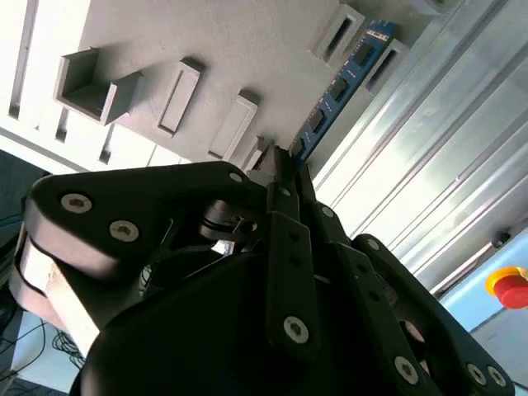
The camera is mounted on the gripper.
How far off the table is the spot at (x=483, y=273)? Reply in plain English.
Its height is 3.1 cm.

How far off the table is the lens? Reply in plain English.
The camera is at 25.4 cm.

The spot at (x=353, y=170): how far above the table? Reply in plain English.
Its height is 0.0 cm.

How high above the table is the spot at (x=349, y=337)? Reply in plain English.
Its height is 20.2 cm.

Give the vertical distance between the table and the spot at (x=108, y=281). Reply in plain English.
It's 20.4 cm up.

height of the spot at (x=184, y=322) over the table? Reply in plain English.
Its height is 21.2 cm.

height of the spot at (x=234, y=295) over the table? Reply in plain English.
Its height is 20.1 cm.

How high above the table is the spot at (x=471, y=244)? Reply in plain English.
It's 0.0 cm up.

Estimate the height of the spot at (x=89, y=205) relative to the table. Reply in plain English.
It's 19.0 cm up.

